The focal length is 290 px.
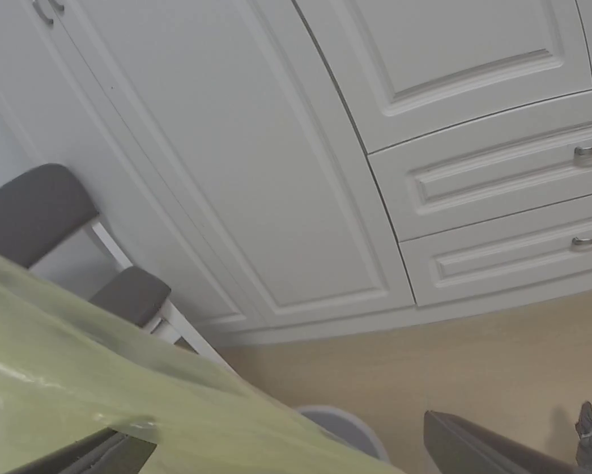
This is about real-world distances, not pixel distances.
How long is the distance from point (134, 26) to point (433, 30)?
1.584ft

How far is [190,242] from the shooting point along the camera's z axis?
684mm

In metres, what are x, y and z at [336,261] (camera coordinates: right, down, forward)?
(0.086, 0.050, 0.618)

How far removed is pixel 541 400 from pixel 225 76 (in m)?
0.793

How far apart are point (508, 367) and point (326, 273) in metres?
0.435

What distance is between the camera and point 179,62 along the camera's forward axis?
1.483 feet

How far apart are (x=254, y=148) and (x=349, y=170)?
0.564 feet

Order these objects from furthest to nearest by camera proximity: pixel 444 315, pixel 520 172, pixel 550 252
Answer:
pixel 444 315, pixel 550 252, pixel 520 172

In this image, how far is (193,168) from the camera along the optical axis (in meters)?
0.568

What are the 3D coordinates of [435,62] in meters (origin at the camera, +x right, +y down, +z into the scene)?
(0.201, -0.256, 0.377)

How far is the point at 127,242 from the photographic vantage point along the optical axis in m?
0.736

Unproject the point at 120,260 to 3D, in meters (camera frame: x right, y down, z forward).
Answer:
(-0.468, 0.054, 0.709)

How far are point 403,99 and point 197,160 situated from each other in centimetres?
38.2

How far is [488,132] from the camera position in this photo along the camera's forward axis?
0.403m

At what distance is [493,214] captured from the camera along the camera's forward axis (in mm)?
471

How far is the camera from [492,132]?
401 millimetres

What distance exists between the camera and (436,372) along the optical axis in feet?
1.812

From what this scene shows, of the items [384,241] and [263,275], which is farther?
[263,275]

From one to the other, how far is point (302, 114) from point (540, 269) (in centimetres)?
55.4

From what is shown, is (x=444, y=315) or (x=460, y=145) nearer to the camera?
(x=460, y=145)

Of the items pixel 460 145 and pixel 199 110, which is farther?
pixel 199 110

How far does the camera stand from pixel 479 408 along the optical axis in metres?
0.442

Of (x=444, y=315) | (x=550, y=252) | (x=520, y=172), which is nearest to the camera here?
(x=520, y=172)
